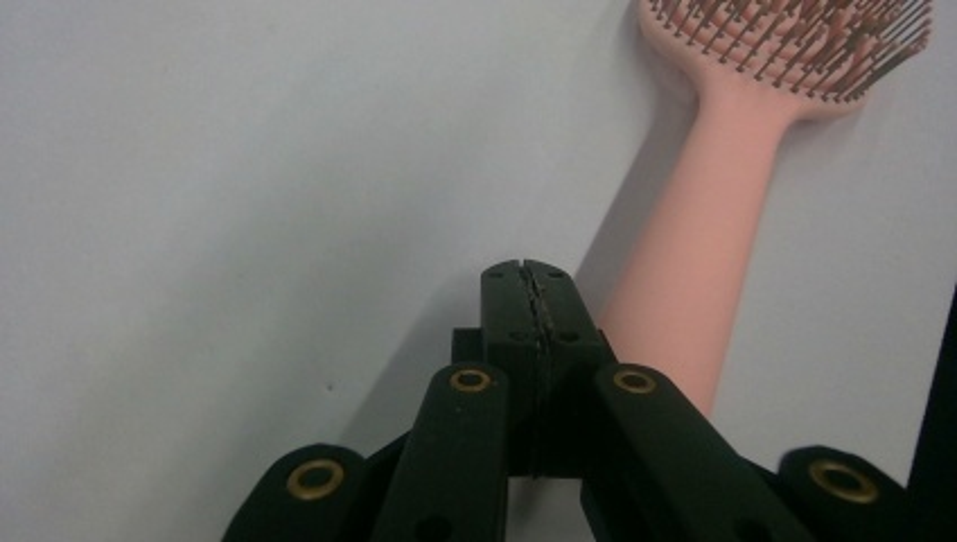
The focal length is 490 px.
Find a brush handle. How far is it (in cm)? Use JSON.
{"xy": [673, 303], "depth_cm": 9.4}
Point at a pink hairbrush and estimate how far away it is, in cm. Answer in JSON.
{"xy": [782, 59], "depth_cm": 12.6}
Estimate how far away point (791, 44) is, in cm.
12.7
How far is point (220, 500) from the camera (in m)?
0.111
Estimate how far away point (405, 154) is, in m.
0.139
